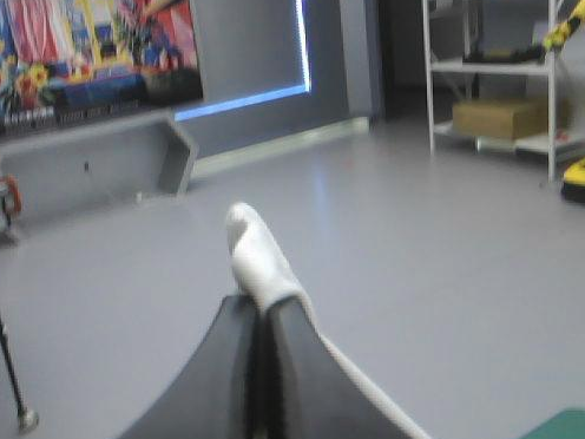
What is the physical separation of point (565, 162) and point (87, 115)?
11.582 ft

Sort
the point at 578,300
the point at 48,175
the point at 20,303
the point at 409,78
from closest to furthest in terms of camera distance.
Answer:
1. the point at 578,300
2. the point at 20,303
3. the point at 48,175
4. the point at 409,78

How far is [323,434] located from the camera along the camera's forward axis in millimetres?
72

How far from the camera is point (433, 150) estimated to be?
512.6 centimetres

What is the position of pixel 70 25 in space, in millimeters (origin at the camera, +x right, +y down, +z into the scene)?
(-1616, -1413, 4105)

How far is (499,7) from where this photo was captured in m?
4.79

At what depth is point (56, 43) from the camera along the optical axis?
13.437 ft

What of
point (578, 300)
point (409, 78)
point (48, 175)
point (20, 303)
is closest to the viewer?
point (578, 300)

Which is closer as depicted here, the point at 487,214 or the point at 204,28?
the point at 487,214

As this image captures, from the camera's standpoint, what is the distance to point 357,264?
3.21m

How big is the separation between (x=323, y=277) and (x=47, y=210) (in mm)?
2629

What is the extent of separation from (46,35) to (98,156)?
3.406 ft

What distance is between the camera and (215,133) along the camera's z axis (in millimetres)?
5212

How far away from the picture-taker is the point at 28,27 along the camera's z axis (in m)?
3.98

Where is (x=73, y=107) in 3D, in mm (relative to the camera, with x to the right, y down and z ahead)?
(-1650, -842, 4290)

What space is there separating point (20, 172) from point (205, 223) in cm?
155.6

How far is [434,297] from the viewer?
279.0 cm

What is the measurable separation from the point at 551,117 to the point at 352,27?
208.2cm

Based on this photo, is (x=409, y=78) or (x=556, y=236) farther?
(x=409, y=78)

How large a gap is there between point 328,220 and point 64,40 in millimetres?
2318

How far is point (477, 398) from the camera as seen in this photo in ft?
6.90

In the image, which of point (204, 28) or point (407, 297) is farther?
point (204, 28)

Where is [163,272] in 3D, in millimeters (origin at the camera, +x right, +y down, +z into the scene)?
(-771, 314, 3472)
